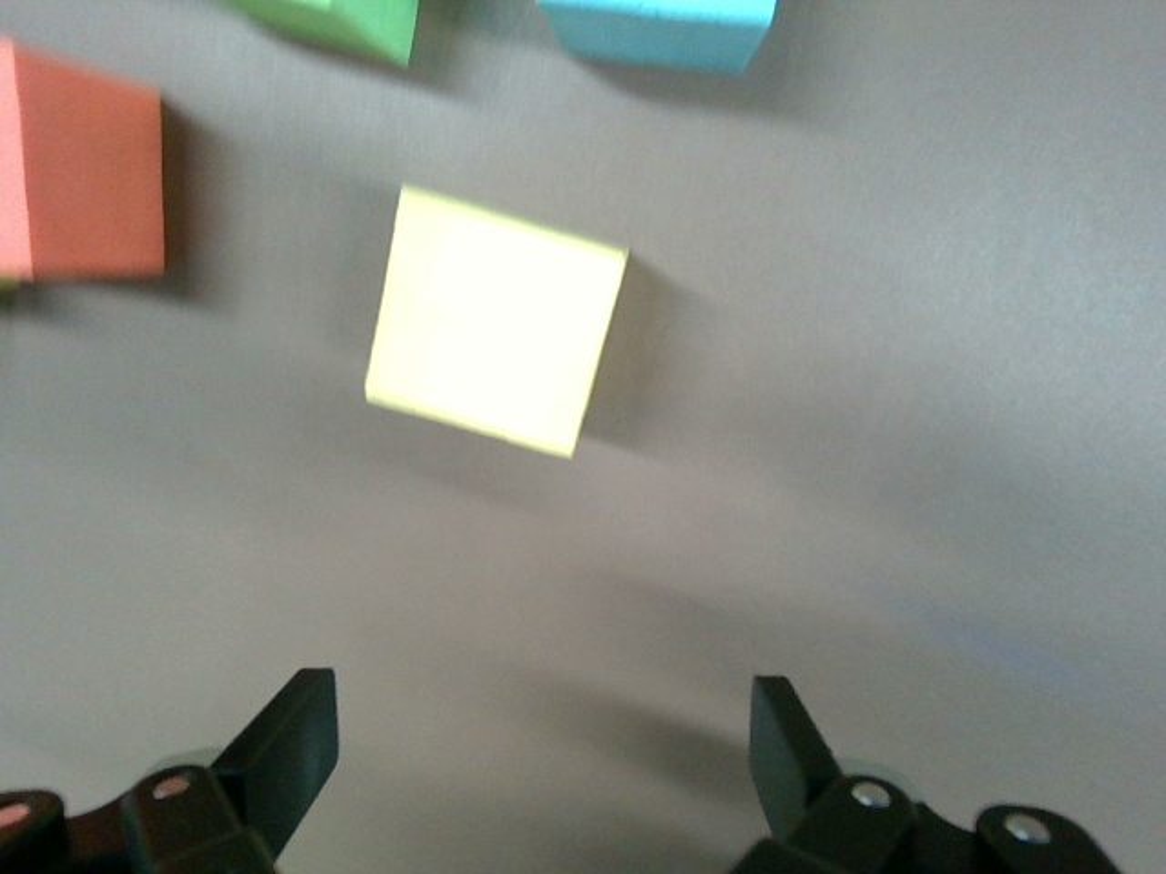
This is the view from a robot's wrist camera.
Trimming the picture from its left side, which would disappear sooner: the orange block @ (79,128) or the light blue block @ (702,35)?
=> the orange block
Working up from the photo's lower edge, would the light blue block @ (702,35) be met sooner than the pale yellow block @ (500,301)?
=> no
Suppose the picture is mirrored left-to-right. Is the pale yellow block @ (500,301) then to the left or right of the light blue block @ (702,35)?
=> right
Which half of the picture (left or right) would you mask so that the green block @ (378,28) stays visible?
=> right
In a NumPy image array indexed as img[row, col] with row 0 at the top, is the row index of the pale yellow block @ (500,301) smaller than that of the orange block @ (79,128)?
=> no
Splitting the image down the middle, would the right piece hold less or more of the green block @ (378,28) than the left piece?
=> less
